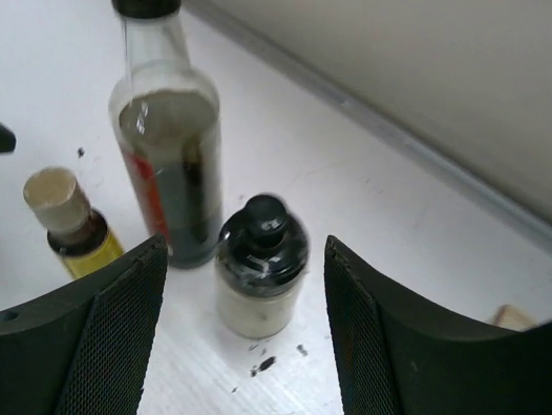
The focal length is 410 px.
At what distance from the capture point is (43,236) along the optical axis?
0.36 metres

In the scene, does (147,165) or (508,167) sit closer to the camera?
(147,165)

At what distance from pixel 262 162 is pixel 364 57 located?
0.577 feet

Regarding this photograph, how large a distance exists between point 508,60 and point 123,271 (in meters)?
0.39

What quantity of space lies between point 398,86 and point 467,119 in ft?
0.27

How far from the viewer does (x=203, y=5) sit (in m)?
0.59

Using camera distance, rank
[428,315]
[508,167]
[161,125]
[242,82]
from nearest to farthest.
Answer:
[428,315]
[161,125]
[508,167]
[242,82]

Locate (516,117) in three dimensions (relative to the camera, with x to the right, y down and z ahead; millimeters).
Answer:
(231, -87, 398)

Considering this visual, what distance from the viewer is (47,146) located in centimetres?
41.7

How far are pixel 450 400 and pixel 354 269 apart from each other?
0.05 m

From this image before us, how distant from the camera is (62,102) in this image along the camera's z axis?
45.2 centimetres

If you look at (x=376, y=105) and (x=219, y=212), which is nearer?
(x=219, y=212)

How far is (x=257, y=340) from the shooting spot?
33.3 centimetres

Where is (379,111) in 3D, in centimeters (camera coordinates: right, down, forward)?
(12.7, -11.8, 51.1)

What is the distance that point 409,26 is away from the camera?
41.2 cm

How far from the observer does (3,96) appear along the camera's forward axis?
449 mm

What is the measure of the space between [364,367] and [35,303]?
2.84 inches

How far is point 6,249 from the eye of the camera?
353 mm

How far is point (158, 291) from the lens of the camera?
0.449ft

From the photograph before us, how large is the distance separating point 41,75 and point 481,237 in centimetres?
51.9

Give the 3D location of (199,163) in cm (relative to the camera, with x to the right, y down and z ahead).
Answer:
(-4.8, -2.8, 25.5)

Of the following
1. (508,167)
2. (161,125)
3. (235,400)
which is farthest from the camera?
(508,167)

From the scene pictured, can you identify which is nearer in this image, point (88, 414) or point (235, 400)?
point (88, 414)
